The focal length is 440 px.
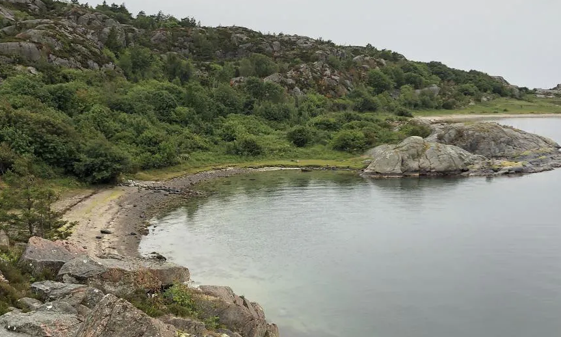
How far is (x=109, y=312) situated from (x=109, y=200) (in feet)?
136

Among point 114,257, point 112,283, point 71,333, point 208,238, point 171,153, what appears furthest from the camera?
point 171,153

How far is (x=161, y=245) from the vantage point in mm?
37227

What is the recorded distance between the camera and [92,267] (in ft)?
62.6

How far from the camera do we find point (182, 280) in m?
21.8

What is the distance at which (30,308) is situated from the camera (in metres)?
14.3

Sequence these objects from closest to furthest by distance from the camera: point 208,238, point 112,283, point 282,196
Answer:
point 112,283
point 208,238
point 282,196

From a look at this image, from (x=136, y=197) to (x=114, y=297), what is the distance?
43128 millimetres

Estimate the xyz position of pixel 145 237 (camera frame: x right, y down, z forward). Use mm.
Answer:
(-12134, 6177, 39220)

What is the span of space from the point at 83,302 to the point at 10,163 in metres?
39.9

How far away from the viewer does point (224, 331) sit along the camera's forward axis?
1751 cm

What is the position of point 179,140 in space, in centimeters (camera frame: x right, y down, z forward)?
(-1805, -504, 7811)

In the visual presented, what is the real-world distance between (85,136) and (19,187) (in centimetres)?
2982

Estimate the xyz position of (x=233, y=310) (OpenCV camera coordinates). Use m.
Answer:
(-2.16, 6.47, 20.24)

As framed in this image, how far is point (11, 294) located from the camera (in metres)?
14.7

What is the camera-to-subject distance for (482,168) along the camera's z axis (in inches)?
3010

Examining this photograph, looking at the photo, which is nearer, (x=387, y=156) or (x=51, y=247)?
(x=51, y=247)

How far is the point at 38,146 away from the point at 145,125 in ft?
76.5

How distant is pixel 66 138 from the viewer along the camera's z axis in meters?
55.8

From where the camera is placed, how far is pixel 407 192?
204ft

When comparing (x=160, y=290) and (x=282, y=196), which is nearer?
(x=160, y=290)

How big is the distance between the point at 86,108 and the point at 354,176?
150ft

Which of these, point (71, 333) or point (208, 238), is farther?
point (208, 238)
